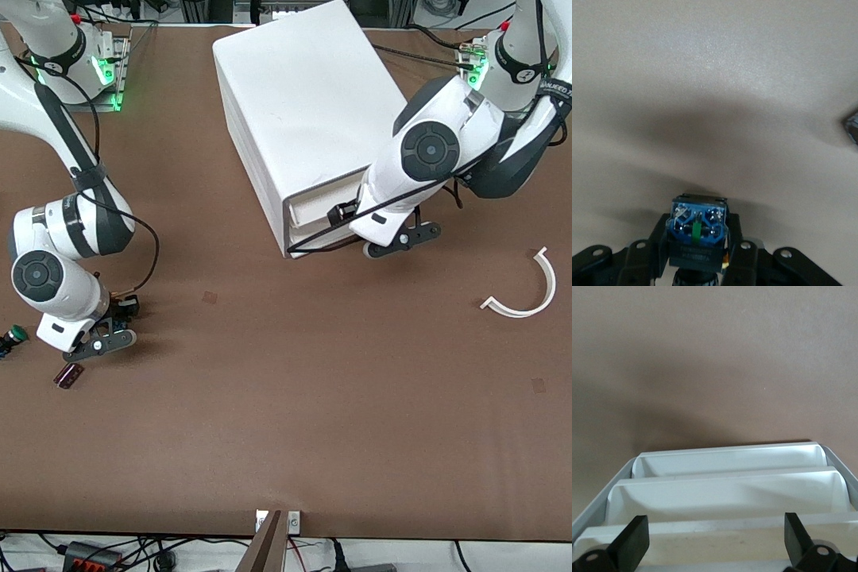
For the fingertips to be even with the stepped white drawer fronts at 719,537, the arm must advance 2.9 cm.
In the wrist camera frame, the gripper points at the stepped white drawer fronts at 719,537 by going down.
